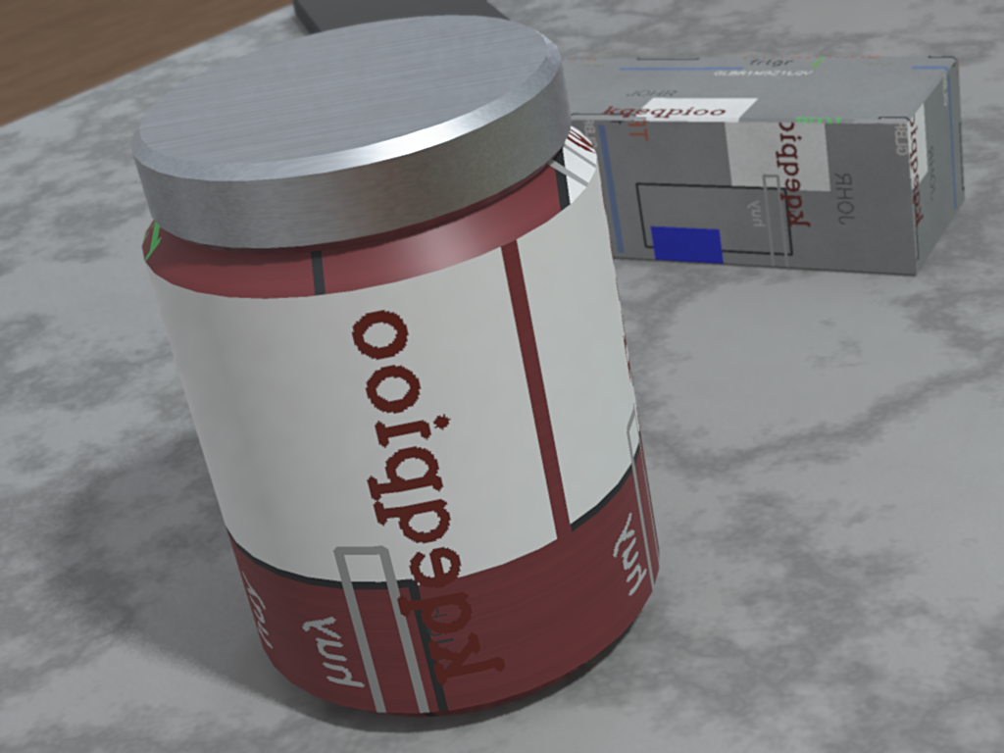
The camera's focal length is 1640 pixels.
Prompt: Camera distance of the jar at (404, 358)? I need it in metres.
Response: 0.251 metres.

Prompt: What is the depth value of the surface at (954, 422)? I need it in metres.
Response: 0.347 metres.

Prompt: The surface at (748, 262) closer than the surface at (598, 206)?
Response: No.

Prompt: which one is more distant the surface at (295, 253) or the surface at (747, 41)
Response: The surface at (747, 41).

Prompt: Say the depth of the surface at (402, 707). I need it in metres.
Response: 0.284 metres.

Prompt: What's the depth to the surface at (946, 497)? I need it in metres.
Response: 0.323 metres.

